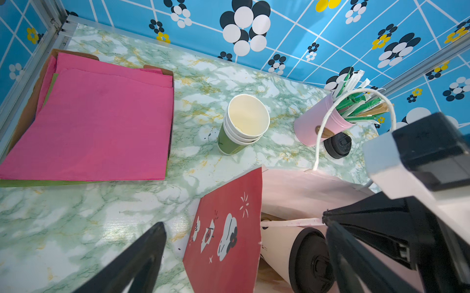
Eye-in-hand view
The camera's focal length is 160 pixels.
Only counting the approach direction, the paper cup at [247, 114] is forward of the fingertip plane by 27.3 cm.
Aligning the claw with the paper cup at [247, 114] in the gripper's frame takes 1.0 cm to the right and 2.9 cm down.
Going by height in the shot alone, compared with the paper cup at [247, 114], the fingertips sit lower.
